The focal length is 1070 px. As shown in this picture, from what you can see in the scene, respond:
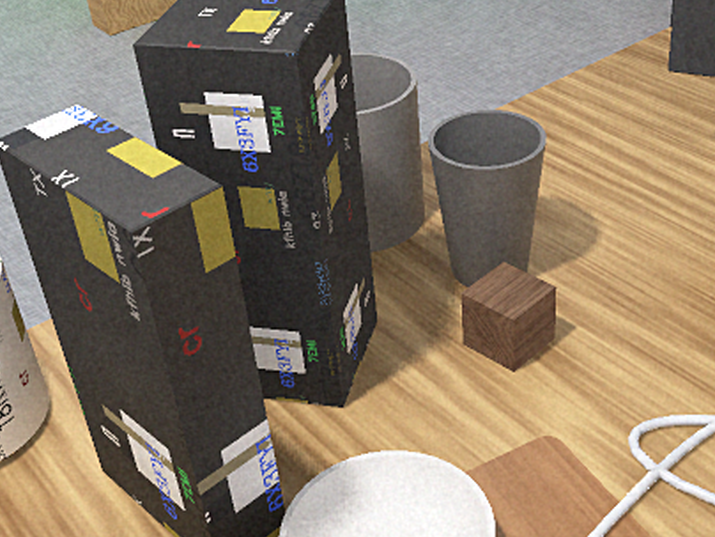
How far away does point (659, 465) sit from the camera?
494 millimetres

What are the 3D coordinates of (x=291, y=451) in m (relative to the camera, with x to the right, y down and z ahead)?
(-0.032, 0.090, 0.532)

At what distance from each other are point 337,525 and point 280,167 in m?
0.161

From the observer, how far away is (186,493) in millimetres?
452

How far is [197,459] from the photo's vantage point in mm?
431

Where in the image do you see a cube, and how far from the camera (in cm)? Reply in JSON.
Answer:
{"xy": [508, 316], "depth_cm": 54.3}

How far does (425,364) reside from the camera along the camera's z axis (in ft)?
1.882

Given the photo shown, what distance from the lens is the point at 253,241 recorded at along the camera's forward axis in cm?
50.0

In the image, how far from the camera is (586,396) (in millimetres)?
542

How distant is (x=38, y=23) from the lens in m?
2.721

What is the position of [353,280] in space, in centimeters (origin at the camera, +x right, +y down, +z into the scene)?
(-0.2, 0.6, 54.8)

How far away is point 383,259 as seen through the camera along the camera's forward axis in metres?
0.653

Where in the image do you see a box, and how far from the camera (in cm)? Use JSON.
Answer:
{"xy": [151, 328], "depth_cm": 39.3}
